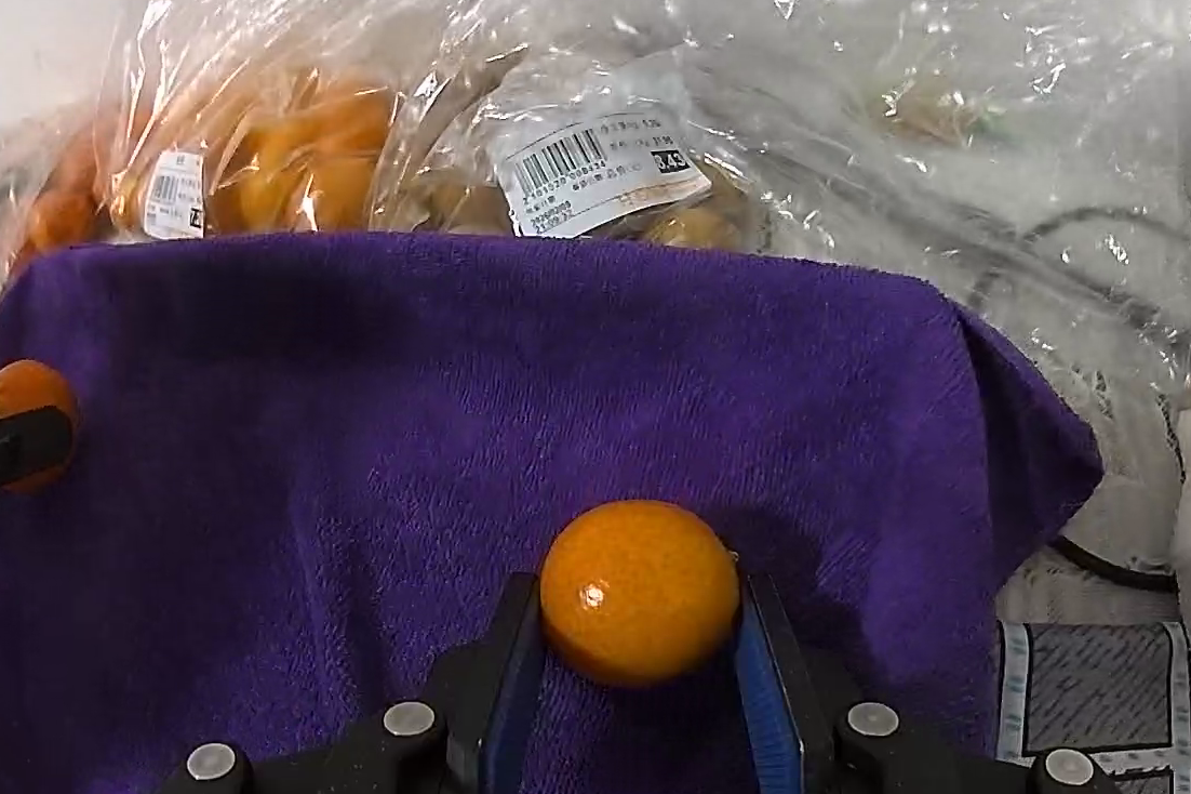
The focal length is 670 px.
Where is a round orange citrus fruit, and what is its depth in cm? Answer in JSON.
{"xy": [641, 593], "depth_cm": 10.2}
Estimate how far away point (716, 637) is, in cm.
10.6
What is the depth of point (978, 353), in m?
0.122
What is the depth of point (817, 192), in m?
0.159
